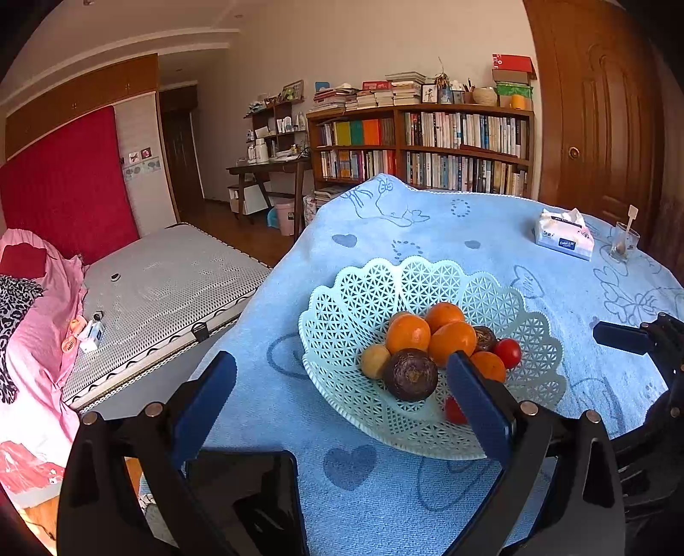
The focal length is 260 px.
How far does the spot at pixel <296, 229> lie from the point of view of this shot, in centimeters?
232.4cm
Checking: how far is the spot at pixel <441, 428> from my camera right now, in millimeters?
157mm
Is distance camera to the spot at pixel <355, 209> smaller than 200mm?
No
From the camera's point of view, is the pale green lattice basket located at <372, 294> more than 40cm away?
No
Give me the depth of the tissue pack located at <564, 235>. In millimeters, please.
346mm
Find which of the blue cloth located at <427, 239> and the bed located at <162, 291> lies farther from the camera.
The bed
